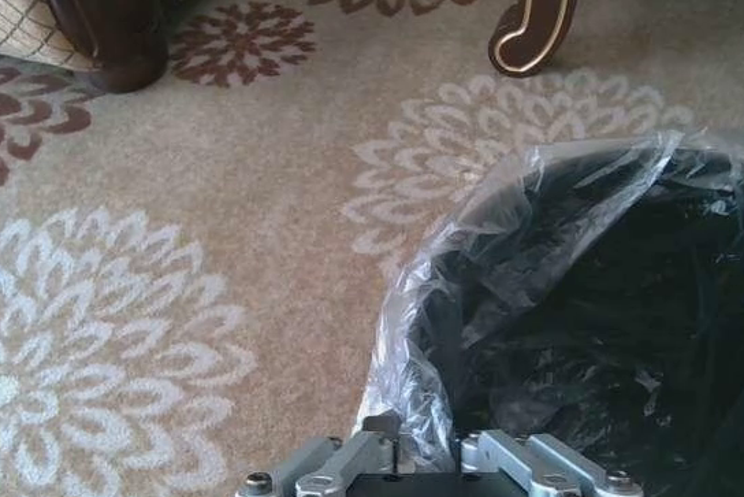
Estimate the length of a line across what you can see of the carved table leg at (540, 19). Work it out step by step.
Real size ≈ 7.3 cm
Edge pixels: (512, 7), (566, 30)
Size in the image = √((566 - 512)² + (30 - 7)²) = 59 px
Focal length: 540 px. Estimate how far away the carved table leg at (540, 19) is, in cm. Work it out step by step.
Depth = focal length × real size / size in the image = 540 × 7.3 / 59 = 66.8 cm
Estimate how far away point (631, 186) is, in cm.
25.4
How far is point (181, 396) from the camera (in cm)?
48.3
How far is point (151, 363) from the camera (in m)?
0.503
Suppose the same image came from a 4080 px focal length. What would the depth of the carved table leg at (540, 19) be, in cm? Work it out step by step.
Depth = focal length × real size / size in the image = 4080 × 7.3 / 59 = 504.8 cm
